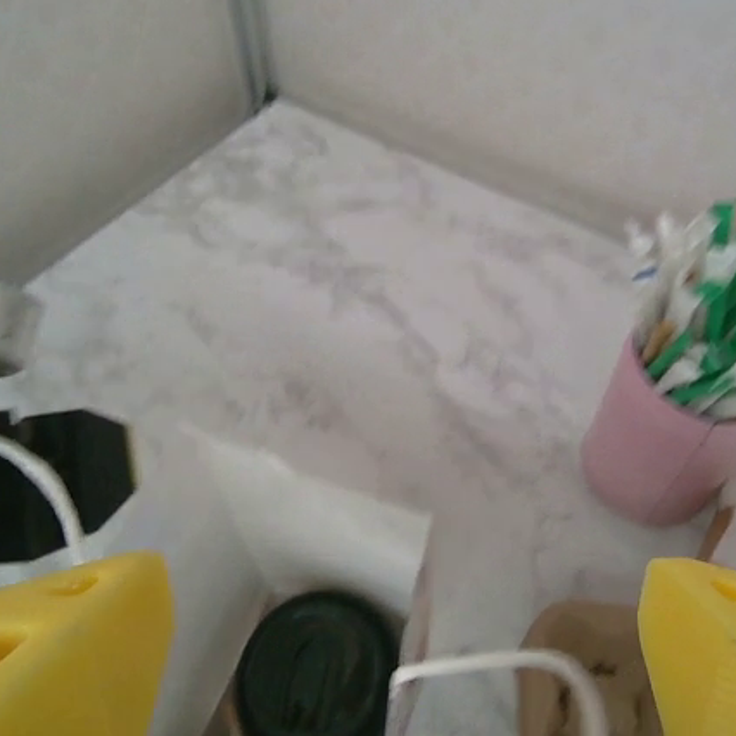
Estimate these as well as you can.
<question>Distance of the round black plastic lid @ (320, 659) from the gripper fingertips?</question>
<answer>About 28.0 cm</answer>
